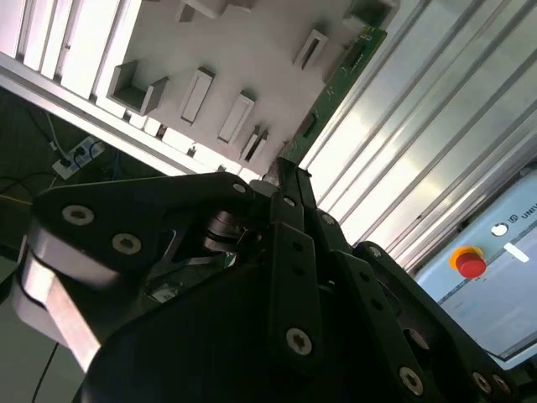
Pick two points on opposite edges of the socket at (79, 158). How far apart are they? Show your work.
Actual size ≈ 7.3 cm
Edges: (73, 149), (85, 165)
Apparent size = √((85 − 73)² + (165 − 149)²) = 20 px
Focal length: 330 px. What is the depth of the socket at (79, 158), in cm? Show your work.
Depth = focal length × actual size / apparent size = 330 × 7.3 / 20 = 120.5 cm
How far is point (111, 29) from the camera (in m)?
0.325
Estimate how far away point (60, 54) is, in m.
0.342
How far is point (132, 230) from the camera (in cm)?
7.7
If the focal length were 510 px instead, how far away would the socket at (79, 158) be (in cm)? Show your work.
Depth = focal length × actual size / apparent size = 510 × 7.3 / 20 = 186.2 cm
